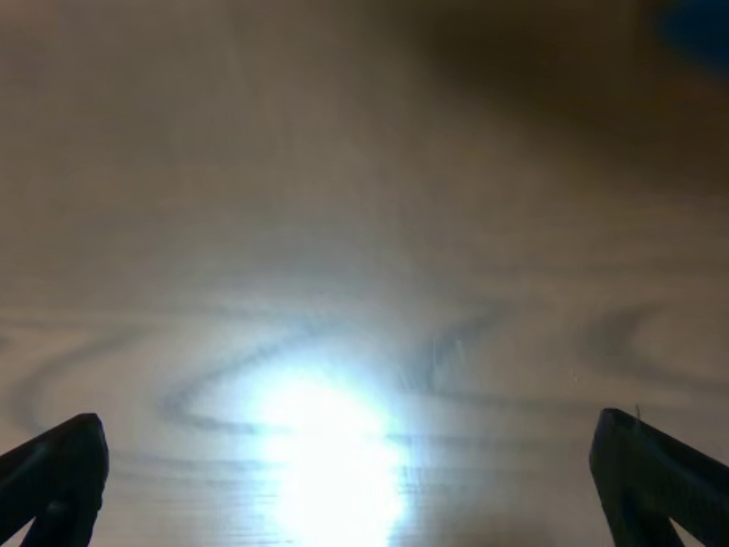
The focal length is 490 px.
How far off is the spot at pixel (67, 356) from whoever took this picture?
(a) 28 cm
(b) 13 cm
(c) 58 cm
(d) 6 cm
=> a
Is the spot at pixel (523, 330) nearer than 50 cm to the camera or not?
(a) Yes
(b) No
=> a
Need depth of the spot at pixel (623, 433) from the camera.
(a) 5 cm
(b) 9 cm
=> b
What is the depth value of the spot at pixel (453, 84)?
(a) 25 cm
(b) 16 cm
=> a
